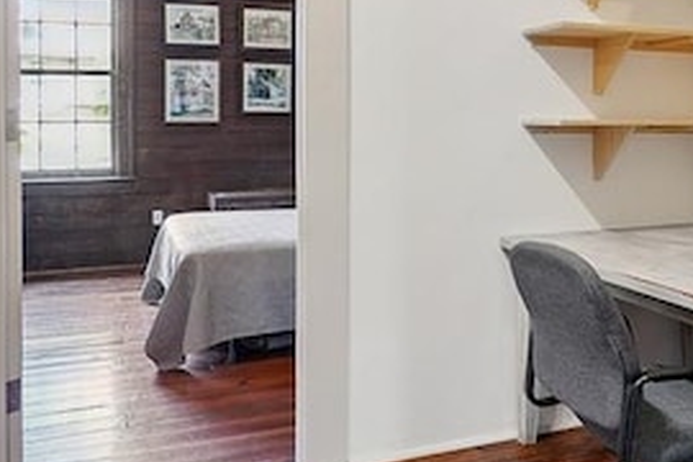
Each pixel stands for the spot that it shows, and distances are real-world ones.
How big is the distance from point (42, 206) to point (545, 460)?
4.31 m

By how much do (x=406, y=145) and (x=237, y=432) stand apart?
1.25 m

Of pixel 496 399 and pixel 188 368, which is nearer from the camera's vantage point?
pixel 496 399

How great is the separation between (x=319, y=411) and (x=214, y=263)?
130 cm

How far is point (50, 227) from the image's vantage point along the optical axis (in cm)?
583

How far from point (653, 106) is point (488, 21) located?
30.2 inches

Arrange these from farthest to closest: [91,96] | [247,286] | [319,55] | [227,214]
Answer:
[91,96] > [227,214] > [247,286] > [319,55]

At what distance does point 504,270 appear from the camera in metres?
2.72

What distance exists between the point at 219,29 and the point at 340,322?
4051mm

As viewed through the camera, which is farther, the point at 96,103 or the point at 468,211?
the point at 96,103

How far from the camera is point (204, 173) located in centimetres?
616

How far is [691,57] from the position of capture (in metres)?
2.87

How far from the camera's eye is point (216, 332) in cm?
369

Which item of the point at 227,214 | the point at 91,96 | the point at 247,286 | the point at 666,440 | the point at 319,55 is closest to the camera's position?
the point at 666,440

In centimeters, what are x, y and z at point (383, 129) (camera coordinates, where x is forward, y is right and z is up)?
(251, 13, 33)

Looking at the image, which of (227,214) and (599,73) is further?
(227,214)

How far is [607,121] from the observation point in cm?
262

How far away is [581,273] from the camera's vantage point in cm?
173

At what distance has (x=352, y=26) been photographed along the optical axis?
243 centimetres

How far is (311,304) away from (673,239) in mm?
1268

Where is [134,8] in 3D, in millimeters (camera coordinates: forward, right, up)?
(5813, -1538, 1653)

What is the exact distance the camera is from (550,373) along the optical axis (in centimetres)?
206

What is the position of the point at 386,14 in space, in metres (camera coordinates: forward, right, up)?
(2.46, 0.13, 0.70)
